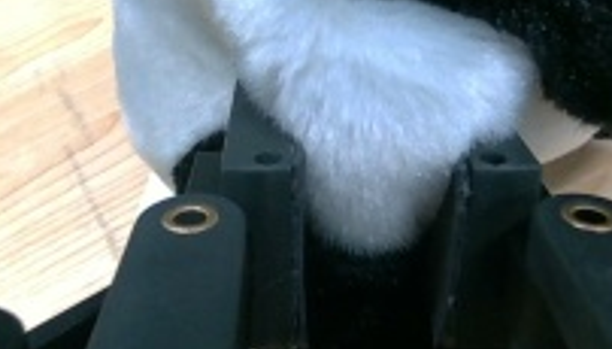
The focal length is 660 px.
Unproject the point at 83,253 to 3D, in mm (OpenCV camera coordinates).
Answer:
(-67, 23, 199)

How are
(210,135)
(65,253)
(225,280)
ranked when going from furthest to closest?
(65,253) → (210,135) → (225,280)

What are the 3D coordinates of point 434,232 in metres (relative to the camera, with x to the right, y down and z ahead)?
(0.018, 0.008, 0.092)

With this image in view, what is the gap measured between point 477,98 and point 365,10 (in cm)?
2.0

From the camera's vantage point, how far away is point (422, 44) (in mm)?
90

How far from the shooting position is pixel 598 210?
7.9 centimetres

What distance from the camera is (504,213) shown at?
84 mm

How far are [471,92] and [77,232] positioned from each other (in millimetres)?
150

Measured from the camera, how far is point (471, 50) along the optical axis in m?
0.090

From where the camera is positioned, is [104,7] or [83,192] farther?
[104,7]

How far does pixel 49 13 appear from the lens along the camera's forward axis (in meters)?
0.275

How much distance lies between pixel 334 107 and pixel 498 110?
0.89 inches

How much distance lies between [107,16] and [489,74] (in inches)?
8.42

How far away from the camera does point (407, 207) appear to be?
91 mm

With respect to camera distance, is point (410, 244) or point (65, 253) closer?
point (410, 244)

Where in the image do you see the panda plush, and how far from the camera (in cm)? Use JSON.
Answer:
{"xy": [352, 65], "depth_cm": 9.0}

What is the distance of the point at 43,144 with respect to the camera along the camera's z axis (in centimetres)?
22.8

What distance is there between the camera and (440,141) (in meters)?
0.088
